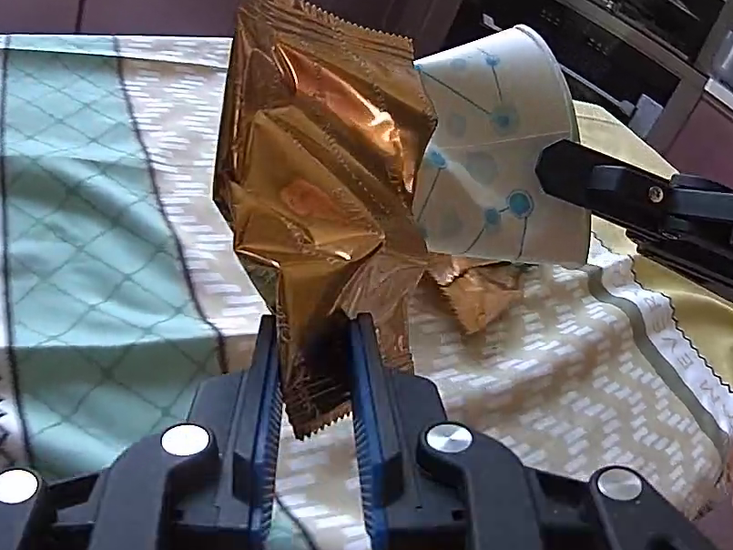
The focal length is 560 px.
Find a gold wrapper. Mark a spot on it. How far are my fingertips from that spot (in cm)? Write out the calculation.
Where the fingertips would meet: pixel (311, 338), depth ≈ 13.1 cm
Gold wrapper: pixel (329, 123), depth ≈ 13.0 cm
Forward = object depth − fingertip depth = 13.0 − 13.1 = -0.1 cm
Right of the fingertips ≈ 0.4 cm
Down from the fingertips ≈ -5.1 cm
Distance = √(forward² + right² + down²) = √((-0.1)² + 0.4² + (-5.1)²) = 5.1 cm
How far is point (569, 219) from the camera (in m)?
0.17
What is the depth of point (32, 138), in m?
0.29
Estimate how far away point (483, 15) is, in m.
1.71
